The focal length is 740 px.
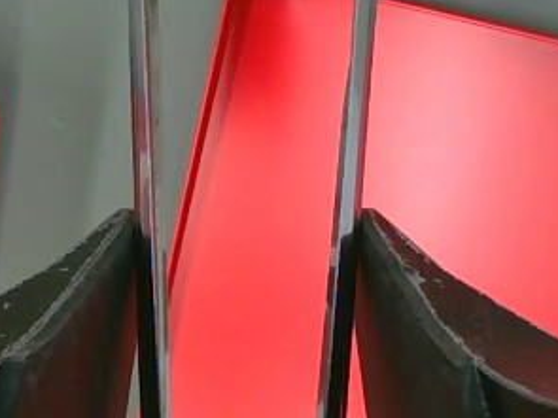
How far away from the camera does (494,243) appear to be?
0.811 feet

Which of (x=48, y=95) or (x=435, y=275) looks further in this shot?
(x=48, y=95)

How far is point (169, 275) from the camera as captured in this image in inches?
9.83

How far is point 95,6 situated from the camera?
0.714 feet

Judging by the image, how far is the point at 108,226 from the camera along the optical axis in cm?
13.1

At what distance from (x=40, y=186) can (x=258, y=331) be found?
88 millimetres

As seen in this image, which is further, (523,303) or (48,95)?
(523,303)

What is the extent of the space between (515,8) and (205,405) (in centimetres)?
17.0

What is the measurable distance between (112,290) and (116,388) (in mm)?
16

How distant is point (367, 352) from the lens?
0.421 feet

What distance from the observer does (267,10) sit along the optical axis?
0.216m

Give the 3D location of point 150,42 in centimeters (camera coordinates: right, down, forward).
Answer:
(-3.9, -5.1, 22.1)

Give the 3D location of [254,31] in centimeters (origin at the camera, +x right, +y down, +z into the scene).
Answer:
(-0.7, -5.4, 21.9)

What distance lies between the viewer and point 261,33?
219 mm

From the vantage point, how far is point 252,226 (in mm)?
244

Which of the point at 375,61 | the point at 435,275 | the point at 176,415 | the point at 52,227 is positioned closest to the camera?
the point at 435,275

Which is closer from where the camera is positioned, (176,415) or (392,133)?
(392,133)

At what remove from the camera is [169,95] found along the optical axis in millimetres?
229

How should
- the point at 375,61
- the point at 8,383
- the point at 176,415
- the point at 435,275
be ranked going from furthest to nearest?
the point at 176,415
the point at 375,61
the point at 435,275
the point at 8,383

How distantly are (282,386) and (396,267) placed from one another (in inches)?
6.51

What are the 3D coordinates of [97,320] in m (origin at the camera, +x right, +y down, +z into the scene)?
(-0.025, 0.015, 0.105)

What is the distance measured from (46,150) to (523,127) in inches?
5.95

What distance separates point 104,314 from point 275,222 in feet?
0.450
